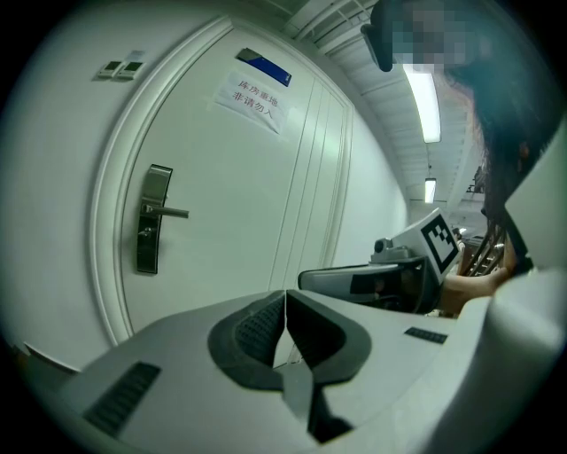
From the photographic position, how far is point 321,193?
651mm

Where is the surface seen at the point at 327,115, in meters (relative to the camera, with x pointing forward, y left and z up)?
(0.615, -0.247, 0.635)

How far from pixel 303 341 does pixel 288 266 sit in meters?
0.524

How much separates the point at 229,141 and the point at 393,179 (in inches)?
76.64

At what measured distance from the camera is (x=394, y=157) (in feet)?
4.717

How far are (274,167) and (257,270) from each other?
413 mm

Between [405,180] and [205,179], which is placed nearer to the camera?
[205,179]

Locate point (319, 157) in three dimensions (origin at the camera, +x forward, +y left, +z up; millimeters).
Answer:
(615, -177, 348)

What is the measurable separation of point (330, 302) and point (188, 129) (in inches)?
20.90

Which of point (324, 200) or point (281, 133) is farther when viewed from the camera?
point (324, 200)

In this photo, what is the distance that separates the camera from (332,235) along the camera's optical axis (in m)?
0.734

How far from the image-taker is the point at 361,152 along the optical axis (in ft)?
2.754

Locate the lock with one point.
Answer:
[156, 222]

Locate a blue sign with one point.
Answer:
(266, 66)

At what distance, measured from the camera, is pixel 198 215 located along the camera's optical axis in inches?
14.65

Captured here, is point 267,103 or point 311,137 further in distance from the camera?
point 311,137

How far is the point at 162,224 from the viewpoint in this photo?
0.313 meters

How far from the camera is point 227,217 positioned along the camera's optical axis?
0.423m

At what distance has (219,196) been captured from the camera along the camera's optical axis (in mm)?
399
